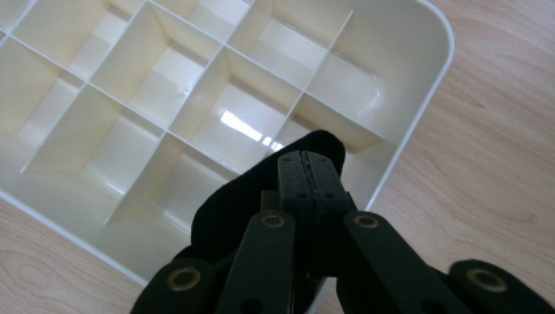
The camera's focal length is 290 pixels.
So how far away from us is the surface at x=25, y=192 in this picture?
144 millimeters
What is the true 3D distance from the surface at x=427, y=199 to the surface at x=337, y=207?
170 millimeters
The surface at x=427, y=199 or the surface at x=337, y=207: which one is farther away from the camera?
the surface at x=427, y=199
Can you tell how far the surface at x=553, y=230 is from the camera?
217 millimeters
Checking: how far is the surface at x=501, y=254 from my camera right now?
214 millimeters
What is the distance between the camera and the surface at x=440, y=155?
221 millimeters
